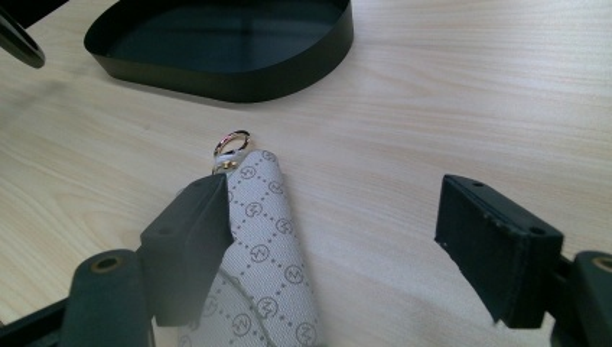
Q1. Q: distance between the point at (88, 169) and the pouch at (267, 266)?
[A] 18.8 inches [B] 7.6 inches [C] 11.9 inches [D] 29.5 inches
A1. B

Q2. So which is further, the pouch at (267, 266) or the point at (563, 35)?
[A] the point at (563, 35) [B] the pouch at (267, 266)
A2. A

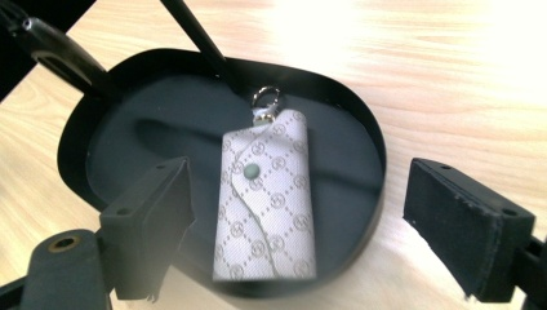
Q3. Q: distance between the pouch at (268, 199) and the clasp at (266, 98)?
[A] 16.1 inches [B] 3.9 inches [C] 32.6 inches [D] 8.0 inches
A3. B

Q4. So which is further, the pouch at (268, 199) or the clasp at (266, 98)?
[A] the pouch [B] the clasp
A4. B

